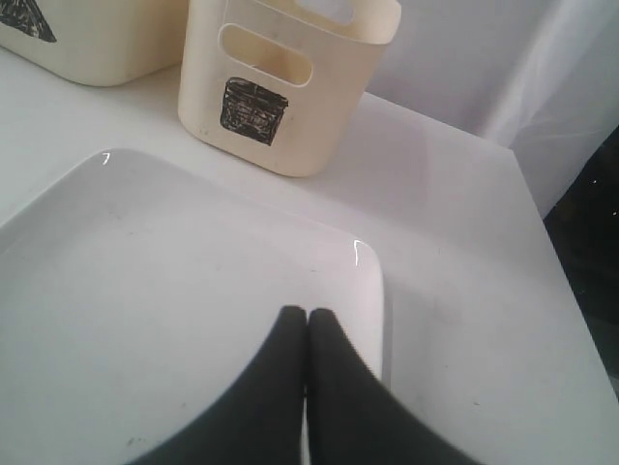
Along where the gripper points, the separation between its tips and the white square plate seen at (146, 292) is 0.18 metres.
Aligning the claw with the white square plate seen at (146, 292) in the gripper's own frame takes 0.10 metres to the left and 0.09 metres down.
